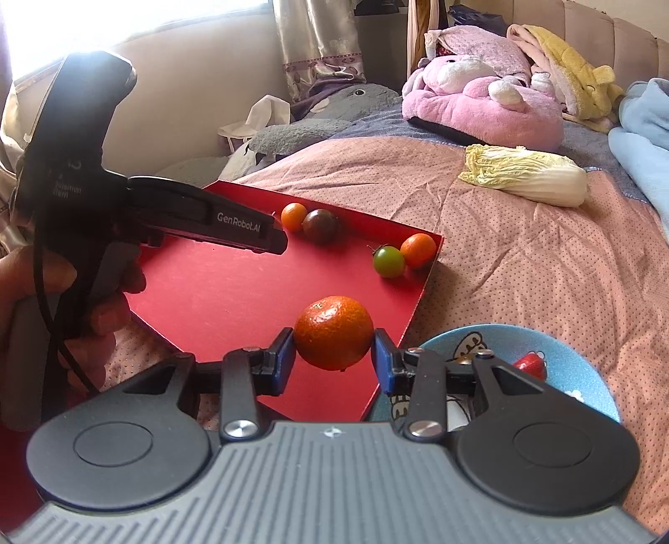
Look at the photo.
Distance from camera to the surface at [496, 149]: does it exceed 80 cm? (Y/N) N
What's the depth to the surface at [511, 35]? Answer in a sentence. The distance from the camera to the surface at [511, 35] is 90.6 cm.
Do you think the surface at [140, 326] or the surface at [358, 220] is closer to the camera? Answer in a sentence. In the depth comparison of the surface at [140, 326] and the surface at [358, 220], the closer one is the surface at [140, 326].
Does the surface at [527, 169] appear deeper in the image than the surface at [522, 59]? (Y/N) N
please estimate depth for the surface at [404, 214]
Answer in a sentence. Along the camera's viewing axis, the surface at [404, 214] is 39.7 cm out.
